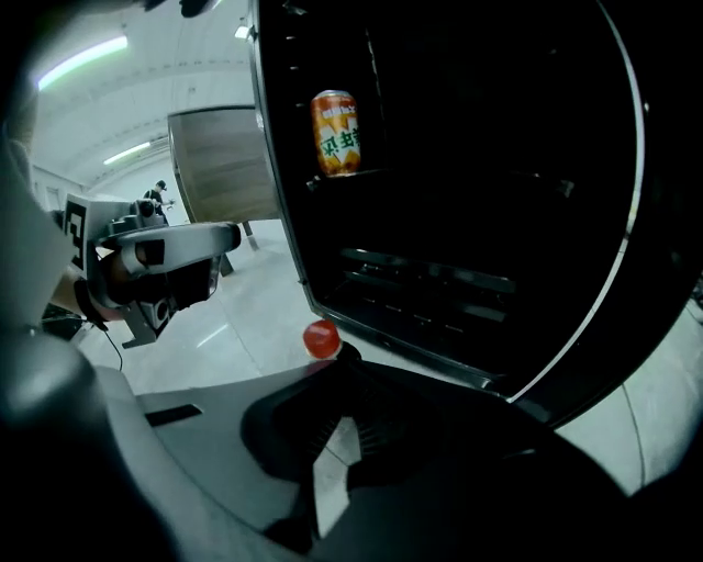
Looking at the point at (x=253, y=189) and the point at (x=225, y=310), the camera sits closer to the point at (x=225, y=310).
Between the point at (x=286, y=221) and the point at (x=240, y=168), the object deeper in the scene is the point at (x=240, y=168).
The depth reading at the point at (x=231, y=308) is 17.3in.
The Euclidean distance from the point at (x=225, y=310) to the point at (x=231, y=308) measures 0.8in.
